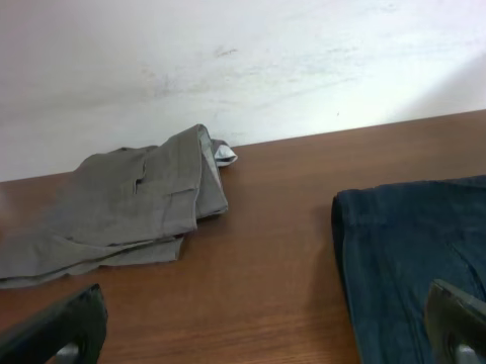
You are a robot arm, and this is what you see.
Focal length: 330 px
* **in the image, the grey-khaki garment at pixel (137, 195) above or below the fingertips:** above
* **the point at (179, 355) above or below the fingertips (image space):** below
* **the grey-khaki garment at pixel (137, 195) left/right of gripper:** left
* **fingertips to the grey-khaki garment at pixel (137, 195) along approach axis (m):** 0.310
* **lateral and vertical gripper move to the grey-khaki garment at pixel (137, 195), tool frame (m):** 0.172 to the left, then 0.134 down
